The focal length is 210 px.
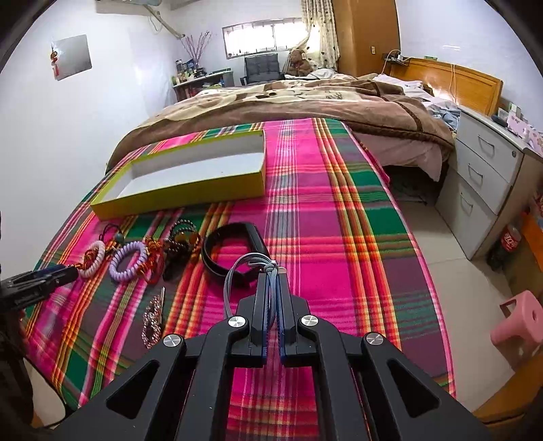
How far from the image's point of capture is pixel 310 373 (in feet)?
0.345

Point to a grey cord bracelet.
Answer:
(234, 274)

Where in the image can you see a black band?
(237,247)

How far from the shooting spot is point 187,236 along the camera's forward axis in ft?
0.592

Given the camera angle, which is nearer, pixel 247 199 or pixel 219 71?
pixel 247 199

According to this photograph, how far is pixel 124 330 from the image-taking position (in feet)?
0.435

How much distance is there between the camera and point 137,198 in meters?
0.233

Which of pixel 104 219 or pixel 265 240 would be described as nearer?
pixel 265 240

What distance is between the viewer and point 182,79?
213.9cm

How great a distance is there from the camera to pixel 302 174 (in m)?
0.262

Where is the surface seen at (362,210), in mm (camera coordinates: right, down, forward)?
(97, -18, 204)

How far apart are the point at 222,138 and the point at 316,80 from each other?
1283 mm

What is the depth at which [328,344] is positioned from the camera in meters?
0.060

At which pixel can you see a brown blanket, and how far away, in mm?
(305, 105), 793 mm

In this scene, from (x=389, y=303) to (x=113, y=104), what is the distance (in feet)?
7.256

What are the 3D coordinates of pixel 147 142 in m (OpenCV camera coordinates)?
(-0.550, -0.384, 0.767)

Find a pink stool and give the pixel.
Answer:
[519, 322]

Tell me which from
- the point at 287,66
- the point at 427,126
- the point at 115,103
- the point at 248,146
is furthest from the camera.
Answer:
the point at 287,66

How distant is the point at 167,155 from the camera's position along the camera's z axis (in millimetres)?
344

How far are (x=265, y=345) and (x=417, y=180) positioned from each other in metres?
1.296

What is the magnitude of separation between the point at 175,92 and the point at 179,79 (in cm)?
19.9
